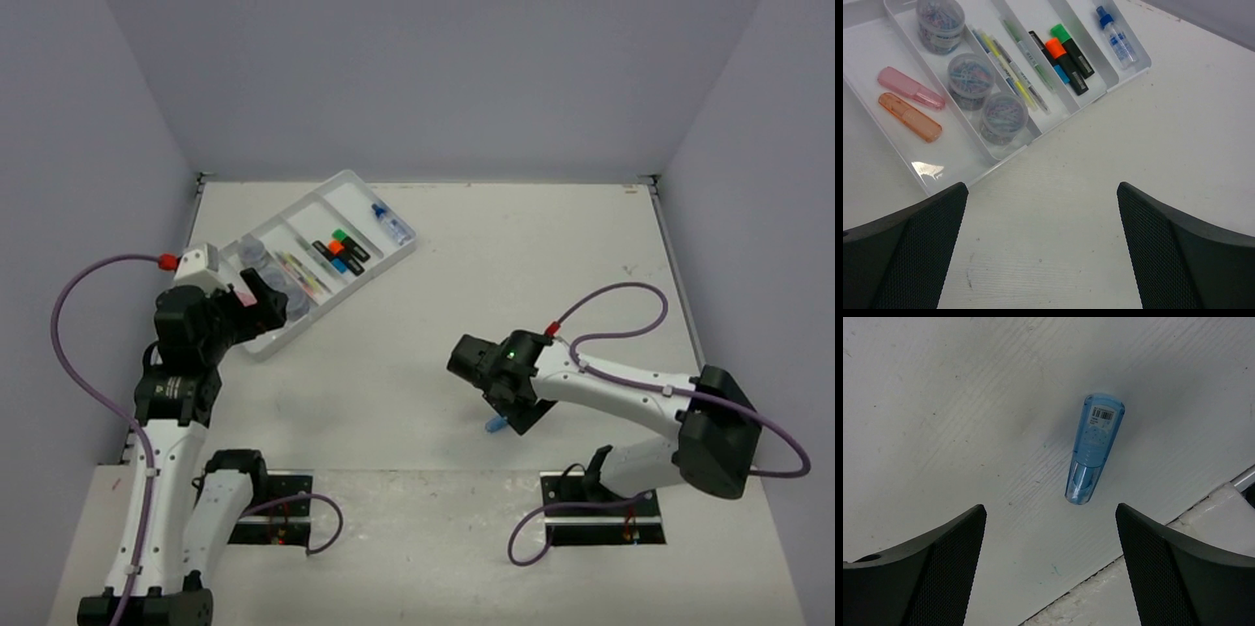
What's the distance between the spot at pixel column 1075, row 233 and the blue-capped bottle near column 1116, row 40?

36.7cm

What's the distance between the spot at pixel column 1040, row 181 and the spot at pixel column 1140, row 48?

31.7cm

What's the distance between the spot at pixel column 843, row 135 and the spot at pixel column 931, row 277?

29.3cm

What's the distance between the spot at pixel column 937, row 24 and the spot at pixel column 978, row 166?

19.6cm

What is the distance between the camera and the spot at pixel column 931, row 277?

10.7cm

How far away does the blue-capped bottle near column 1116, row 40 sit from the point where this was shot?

48.1cm

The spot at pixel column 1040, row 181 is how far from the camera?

38.3cm

